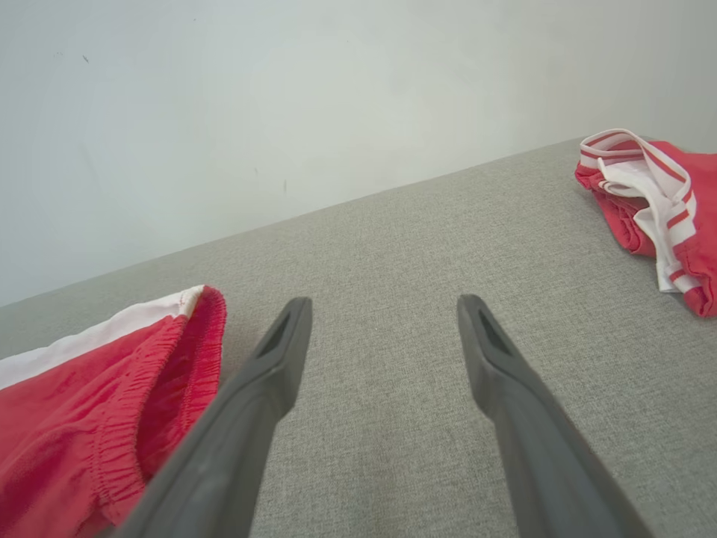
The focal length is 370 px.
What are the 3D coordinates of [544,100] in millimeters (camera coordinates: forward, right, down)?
(560, 290, -265)

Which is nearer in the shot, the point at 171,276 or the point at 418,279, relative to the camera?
the point at 418,279

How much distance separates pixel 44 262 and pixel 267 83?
1.693ft

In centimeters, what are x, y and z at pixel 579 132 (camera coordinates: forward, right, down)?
(57.5, 36.2, -22.4)

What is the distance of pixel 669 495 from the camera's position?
4.54 inches

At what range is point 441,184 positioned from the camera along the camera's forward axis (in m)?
0.408

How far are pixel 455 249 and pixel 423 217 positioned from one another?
0.073 m

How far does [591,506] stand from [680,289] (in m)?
0.188

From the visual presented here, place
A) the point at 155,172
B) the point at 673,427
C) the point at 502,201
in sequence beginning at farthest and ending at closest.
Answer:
the point at 155,172 → the point at 502,201 → the point at 673,427

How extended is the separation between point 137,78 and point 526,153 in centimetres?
55.2

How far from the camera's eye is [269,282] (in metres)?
0.313

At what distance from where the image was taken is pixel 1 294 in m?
0.719

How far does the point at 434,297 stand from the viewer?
23.5 cm

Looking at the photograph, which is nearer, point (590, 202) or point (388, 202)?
point (590, 202)

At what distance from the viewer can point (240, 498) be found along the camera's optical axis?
64mm

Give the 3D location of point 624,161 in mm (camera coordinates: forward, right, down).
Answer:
(257, 199, -82)

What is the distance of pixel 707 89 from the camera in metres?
0.542

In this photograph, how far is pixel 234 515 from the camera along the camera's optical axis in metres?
0.061

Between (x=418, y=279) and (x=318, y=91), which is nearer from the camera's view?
(x=418, y=279)

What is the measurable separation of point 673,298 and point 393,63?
0.500m

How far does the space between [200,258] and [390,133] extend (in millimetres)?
350

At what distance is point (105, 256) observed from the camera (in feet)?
2.273

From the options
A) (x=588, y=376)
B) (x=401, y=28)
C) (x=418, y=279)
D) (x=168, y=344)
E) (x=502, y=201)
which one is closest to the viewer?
(x=588, y=376)
